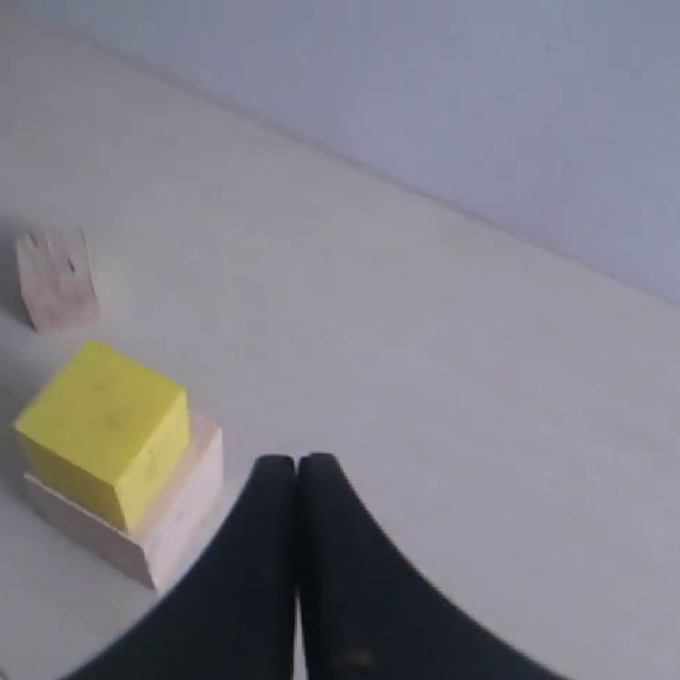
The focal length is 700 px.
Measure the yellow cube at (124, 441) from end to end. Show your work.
True span ≈ 8.3 cm
Endpoints: (41, 391), (172, 470)
Span in pixels = √((172 - 41)² + (470 - 391)²) = 153 px
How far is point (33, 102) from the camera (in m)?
0.681
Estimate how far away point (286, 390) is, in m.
0.519
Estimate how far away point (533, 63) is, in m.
0.501
